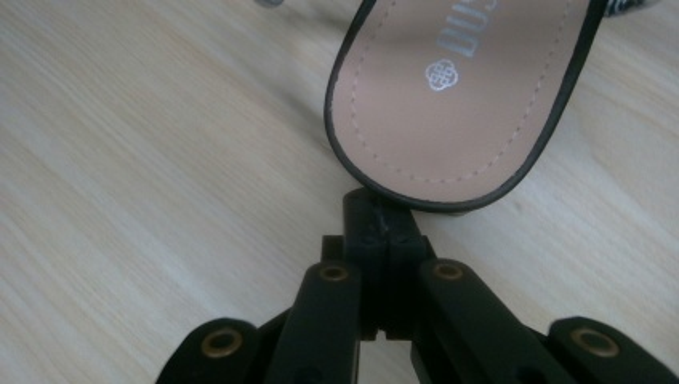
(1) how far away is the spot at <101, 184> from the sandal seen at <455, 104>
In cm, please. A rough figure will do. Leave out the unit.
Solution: 14
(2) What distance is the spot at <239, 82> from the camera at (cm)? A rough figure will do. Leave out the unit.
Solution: 14
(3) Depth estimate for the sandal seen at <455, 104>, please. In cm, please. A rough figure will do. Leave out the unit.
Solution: 11
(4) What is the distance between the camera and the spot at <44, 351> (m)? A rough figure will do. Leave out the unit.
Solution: 0.14
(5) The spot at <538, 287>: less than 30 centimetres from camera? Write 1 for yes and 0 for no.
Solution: 1
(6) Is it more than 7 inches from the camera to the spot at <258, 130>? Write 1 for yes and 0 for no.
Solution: 0
